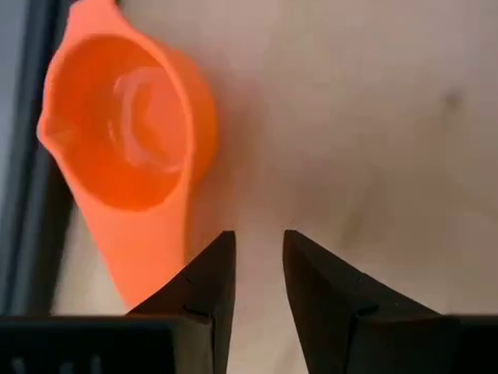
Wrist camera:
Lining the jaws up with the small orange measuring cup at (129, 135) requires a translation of 5.1 centimetres to the left and 3.1 centimetres up.
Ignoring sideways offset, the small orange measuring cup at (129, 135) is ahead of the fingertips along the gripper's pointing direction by 3.5 centimetres.
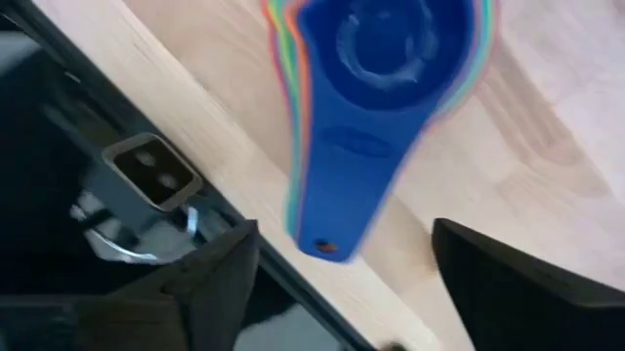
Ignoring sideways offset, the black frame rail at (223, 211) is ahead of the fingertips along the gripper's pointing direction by 10.7 centimetres.
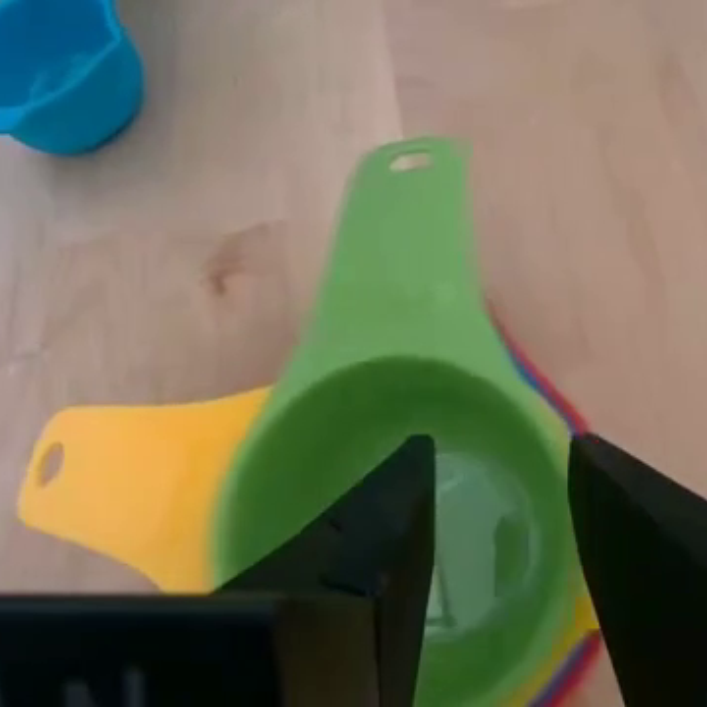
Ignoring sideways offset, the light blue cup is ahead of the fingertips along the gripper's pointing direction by 18.9 centimetres.
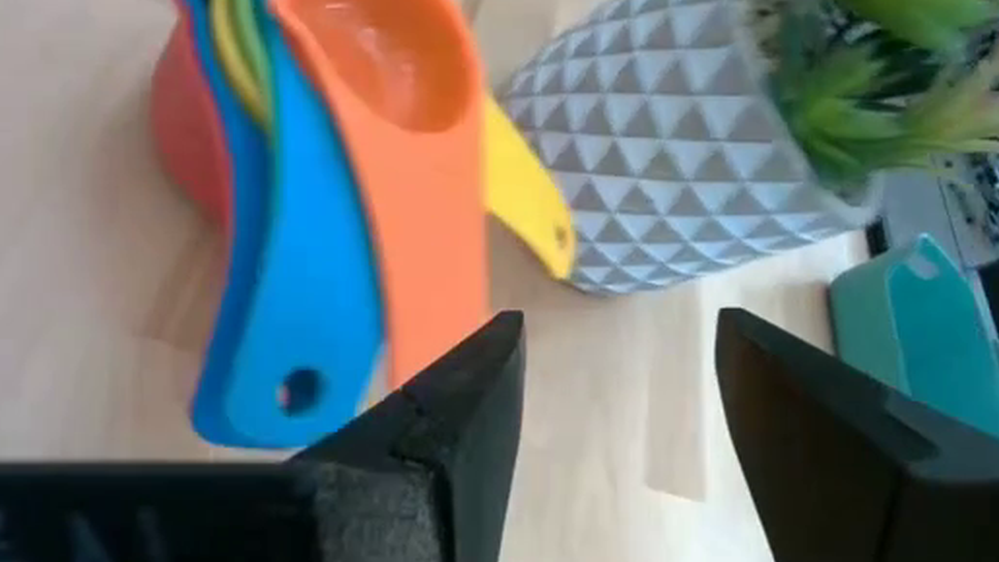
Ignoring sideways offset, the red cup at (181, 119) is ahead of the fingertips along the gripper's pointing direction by 6.7 centimetres.
